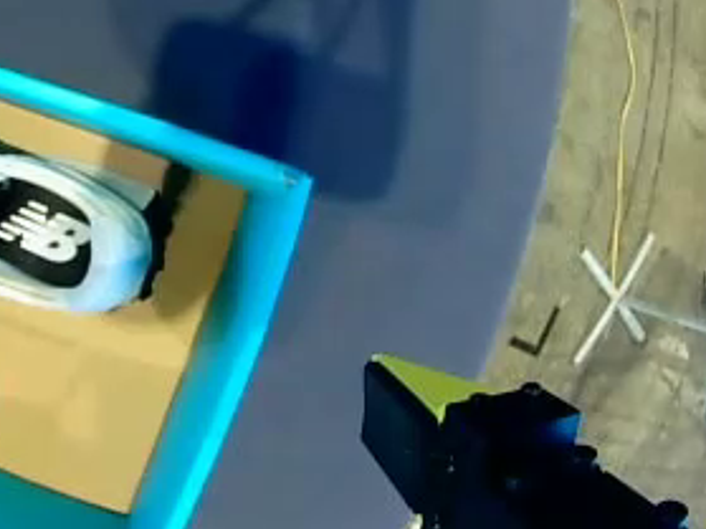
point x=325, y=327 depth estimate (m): 0.40
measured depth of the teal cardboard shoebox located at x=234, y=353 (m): 0.25
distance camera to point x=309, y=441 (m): 0.42
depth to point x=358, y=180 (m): 0.39
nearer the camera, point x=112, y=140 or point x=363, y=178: point x=112, y=140
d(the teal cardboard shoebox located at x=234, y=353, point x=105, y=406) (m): 0.17
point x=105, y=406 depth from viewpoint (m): 0.36
